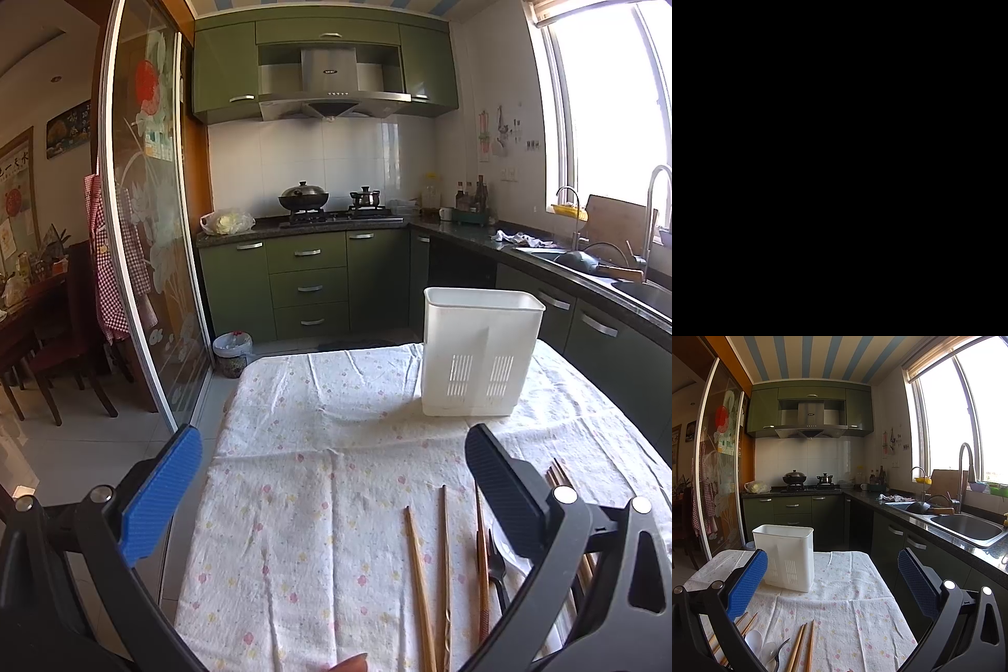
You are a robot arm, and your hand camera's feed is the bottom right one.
**The flowered cloth at (845, 608) is how far from the camera? A rough figure will do.**
30 centimetres

**how far away is the white plastic utensil holder at (785, 556) from the camera in this shot
A rough figure will do.**
34 centimetres

**Of the dark counter at (957, 544) and the spot at (962, 507), is the latter farther from the camera?**
yep

